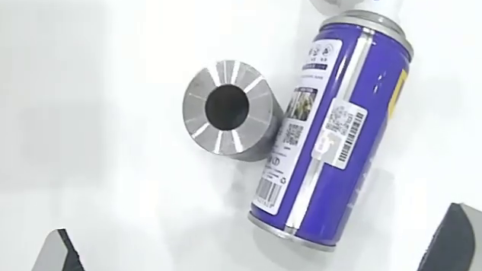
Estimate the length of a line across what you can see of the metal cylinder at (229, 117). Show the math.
True size ~ 3.9 cm
Endpoints: (217, 154), (247, 64)
Size in pixels = sqrt((247 - 217)**2 + (154 - 64)**2) = 95 px
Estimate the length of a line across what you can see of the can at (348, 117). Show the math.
True size ~ 4.3 cm
Endpoints: (291, 95), (383, 131)
Size in pixels = sqrt((383 - 291)**2 + (131 - 95)**2) = 99 px
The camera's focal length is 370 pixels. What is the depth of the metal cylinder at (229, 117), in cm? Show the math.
Distance = focal length * true size / size in pixels = 370 * 3.9 / 95 = 15.2 cm
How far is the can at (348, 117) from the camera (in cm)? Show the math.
Distance = focal length * true size / size in pixels = 370 * 4.3 / 99 = 16.1 cm
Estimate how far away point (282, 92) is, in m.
0.20
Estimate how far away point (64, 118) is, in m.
0.22
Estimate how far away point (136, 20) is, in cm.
21.2
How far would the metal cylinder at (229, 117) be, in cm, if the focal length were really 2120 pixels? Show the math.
Distance = focal length * true size / size in pixels = 2120 * 3.9 / 95 = 87.0 cm
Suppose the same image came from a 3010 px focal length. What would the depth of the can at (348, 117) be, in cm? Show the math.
Distance = focal length * true size / size in pixels = 3010 * 4.3 / 99 = 130.7 cm
